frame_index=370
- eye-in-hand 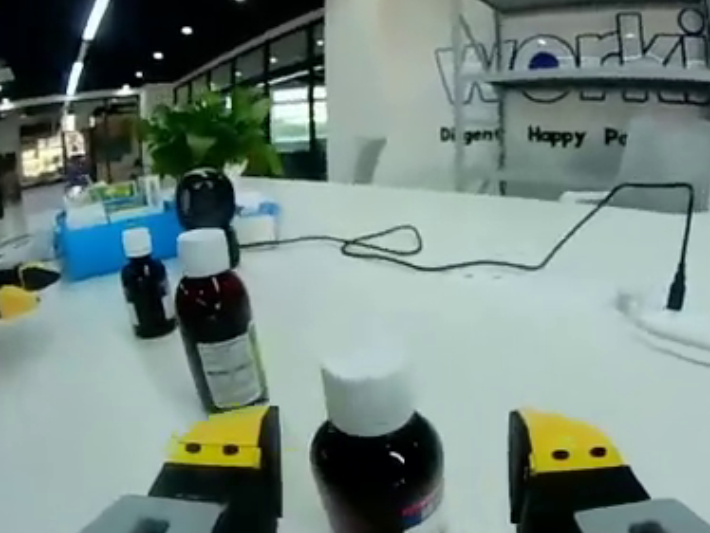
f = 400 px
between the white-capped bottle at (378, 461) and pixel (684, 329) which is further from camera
pixel (684, 329)
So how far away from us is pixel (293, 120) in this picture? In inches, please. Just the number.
174.8
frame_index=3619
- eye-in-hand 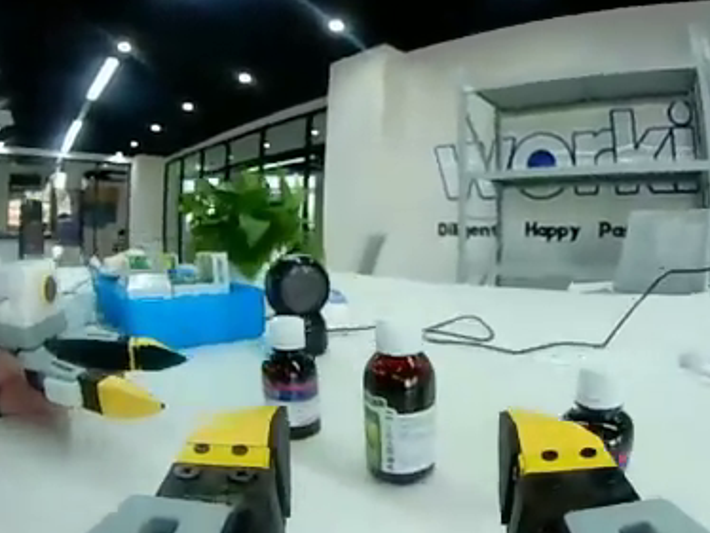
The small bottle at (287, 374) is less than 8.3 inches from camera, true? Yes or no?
no
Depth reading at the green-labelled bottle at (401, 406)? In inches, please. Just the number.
9.4
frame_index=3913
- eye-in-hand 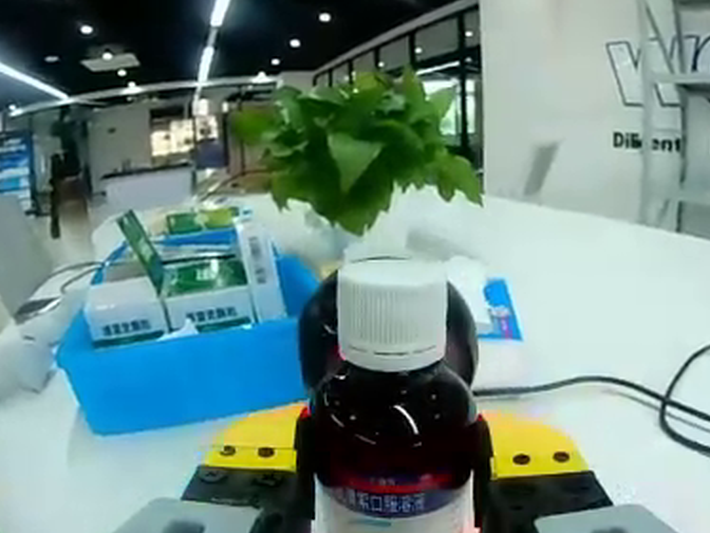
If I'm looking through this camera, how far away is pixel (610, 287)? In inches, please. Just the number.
17.6
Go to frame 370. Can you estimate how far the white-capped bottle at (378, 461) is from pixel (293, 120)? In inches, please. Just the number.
185.9
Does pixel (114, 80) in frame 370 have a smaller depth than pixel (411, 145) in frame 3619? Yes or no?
no
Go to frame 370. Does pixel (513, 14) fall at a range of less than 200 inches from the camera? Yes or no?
yes
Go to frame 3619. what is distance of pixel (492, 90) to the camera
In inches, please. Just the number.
86.6
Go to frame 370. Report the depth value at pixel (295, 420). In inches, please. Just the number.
9.5
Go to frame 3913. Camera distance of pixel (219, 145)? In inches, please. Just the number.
236.4
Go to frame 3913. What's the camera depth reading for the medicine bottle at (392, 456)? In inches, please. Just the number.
3.4
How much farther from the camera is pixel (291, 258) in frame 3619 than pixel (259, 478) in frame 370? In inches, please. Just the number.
18.5
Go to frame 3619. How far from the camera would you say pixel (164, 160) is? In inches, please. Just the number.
257.9
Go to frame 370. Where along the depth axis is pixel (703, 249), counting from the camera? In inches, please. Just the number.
17.7
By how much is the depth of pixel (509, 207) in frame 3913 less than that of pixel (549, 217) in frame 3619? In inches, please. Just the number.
59.8
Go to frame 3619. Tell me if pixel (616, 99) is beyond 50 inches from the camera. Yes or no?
yes
